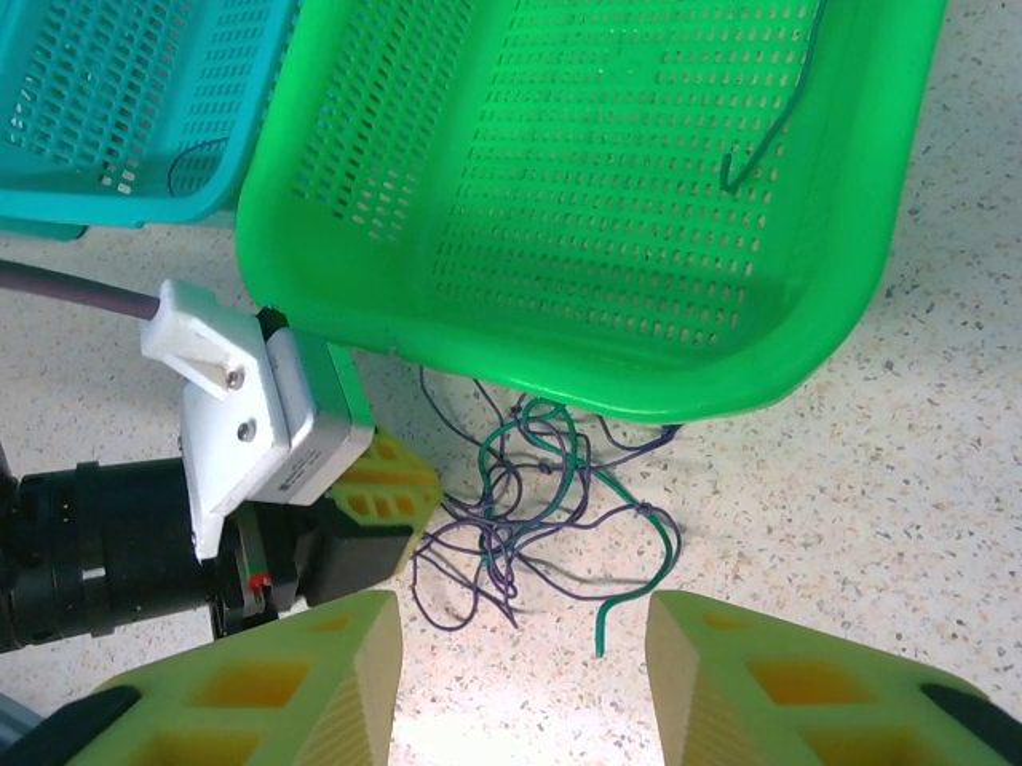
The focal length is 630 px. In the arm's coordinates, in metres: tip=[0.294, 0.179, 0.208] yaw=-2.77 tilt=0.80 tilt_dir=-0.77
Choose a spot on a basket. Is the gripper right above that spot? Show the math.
Basket: pixel (671, 391)
Spot straight below the gripper: (702, 575)
Gap right in the picture ≈ 0.008 m (as if seen from straight overhead; perspective puts the point's pixel left of the landing spot)
Gap up in the picture ≈ 0.057 m
Picture right, in the arm's axes = (cos(yaw), sin(yaw)) = (cos(-2.77), sin(-2.77)) = (-0.932, -0.363)
Picture up, in the arm's axes = (-sin(yaw), cos(yaw)) = (0.363, -0.932)
Move = gap right × picture right + gap up × picture up = 0.008 × (-0.932, -0.363) + 0.057 × (0.363, -0.932) = (0.013, -0.056) m
Goal = tip + move = (0.294, 0.179) + (0.013, -0.056) = (0.307, 0.123) m
Length of the move = √(0.013² + (-0.056)²) = 0.057 m
Lined up (within 0.02 m)? 0.057 ≥ 0.02, so no
